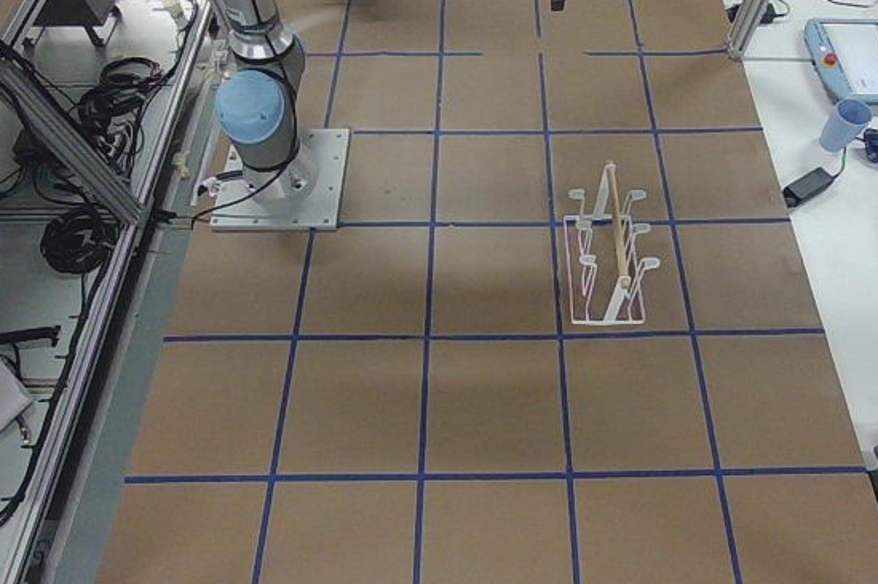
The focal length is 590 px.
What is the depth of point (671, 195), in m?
1.210
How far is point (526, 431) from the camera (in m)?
0.979
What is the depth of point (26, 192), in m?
2.012
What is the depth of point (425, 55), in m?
1.416
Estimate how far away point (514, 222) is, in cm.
118.5
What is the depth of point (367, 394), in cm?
101.1
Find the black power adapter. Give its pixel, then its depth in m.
(794, 192), 1.274 m
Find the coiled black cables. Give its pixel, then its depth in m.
(82, 238), 1.990 m
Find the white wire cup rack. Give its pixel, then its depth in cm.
(609, 278), 111.8 cm
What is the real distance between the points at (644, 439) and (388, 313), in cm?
49.8
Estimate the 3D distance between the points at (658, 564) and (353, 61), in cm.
121.1
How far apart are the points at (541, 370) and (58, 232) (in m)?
1.775
